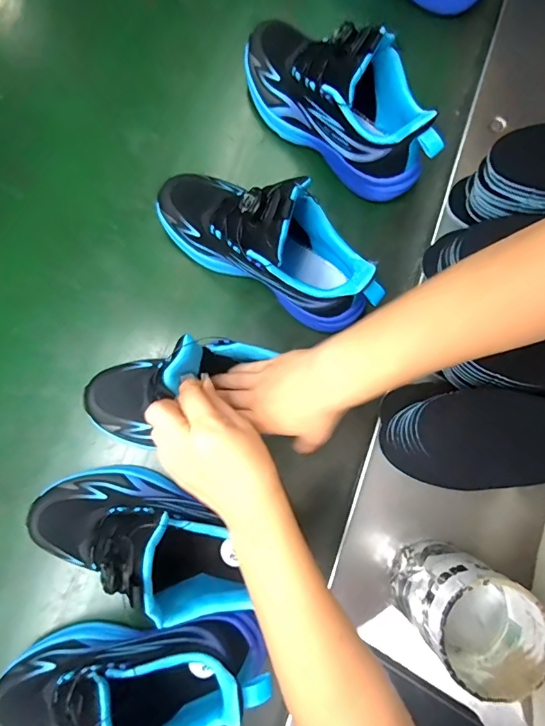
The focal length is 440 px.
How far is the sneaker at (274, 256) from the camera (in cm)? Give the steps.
Edges: (167, 179), (380, 301)
True size across the line of sight ≈ 24.3 cm
Apparent size = √((380 - 167)² + (301 - 179)²) = 245 px
Depth = focal length · true size / apparent size = 440 · 24.3 / 245 = 43.6 cm
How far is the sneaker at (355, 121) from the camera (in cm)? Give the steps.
Edges: (256, 110), (436, 111)
True size across the line of sight ≈ 18.9 cm
Apparent size = √((436 - 256)² + (111 - 110)²) = 180 px
Depth = focal length · true size / apparent size = 440 · 18.9 / 180 = 46.2 cm
